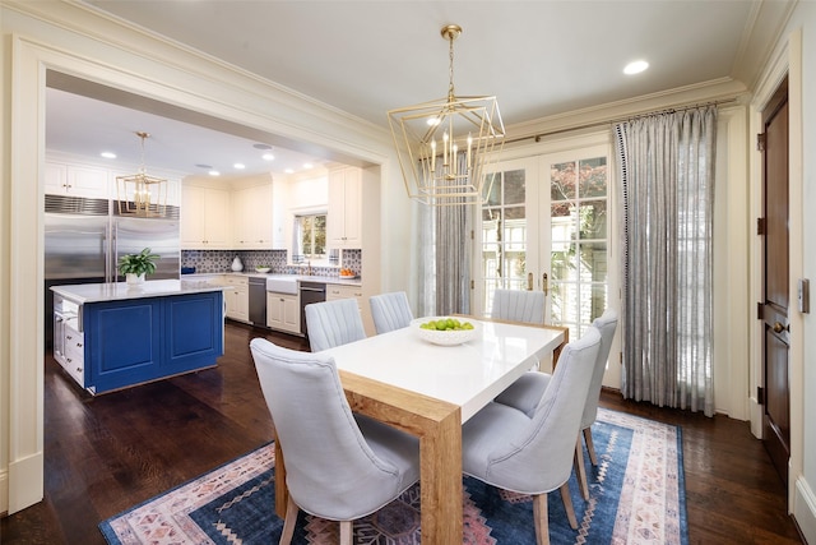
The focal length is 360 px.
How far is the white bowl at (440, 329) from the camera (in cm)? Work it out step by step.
Edge pixels: (412, 327), (477, 327)
Real size ≈ 35.1 cm
Size in the image = 477 − 412 = 65 px
Depth = focal length × real size ÷ size in the image = 360 × 35.1 ÷ 65 = 194.4 cm
